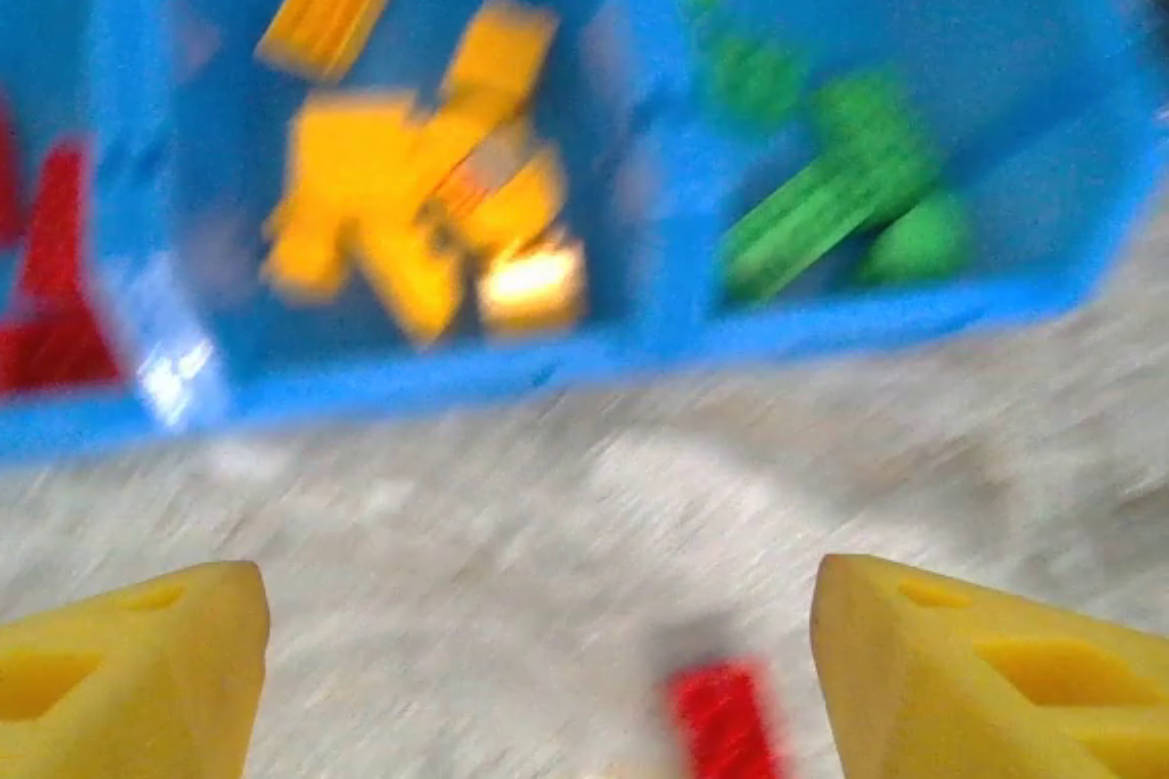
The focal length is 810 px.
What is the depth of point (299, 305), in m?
0.32
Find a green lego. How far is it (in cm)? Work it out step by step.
Pixel: (926, 244)
Endpoints: (874, 246), (969, 230)
Apparent size = √((969 − 874)² + (246 − 230)²) = 96 px
True size ≈ 3.8 cm
Distance = focal length × true size / apparent size = 810 × 3.8 / 96 = 32.1 cm
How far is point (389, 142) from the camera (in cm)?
27.9
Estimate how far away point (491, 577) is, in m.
0.30
